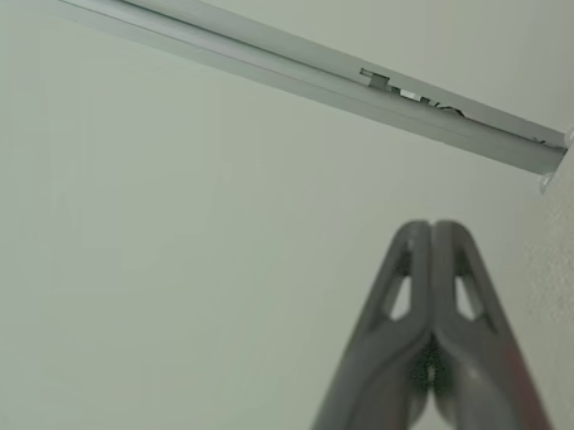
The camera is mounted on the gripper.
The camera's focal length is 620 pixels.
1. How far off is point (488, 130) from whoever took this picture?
Approximately 29.0 in.
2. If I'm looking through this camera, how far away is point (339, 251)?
Approximately 34.9 in.
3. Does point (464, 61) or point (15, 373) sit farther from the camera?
Point (15, 373).
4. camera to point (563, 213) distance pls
Approximately 15.2 in.
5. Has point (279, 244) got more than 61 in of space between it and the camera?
No.
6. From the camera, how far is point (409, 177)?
Approximately 31.3 in.
